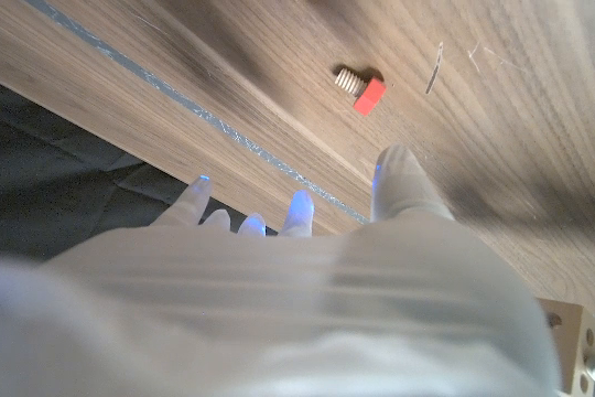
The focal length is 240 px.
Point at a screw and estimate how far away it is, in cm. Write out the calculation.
Position in the image: (369, 92)
Edges: (338, 75), (377, 101)
Apparent size = √((377 - 338)² + (101 - 75)²) = 47 px
Actual size ≈ 3.4 cm
Distance = focal length · actual size / apparent size = 240 · 3.4 / 47 = 17.4 cm
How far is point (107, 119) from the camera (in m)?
0.38
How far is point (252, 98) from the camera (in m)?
0.24
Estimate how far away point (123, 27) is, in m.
0.22
